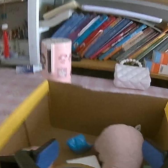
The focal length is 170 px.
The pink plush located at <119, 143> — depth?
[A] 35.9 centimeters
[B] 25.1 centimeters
B
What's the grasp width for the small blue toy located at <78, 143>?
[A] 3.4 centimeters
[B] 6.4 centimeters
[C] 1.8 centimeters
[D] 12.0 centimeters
A
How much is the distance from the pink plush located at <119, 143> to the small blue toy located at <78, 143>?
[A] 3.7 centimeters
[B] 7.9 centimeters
B
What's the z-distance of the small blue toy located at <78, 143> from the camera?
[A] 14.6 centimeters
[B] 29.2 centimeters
B
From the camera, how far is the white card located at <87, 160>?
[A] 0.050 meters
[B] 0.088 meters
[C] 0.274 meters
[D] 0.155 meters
C
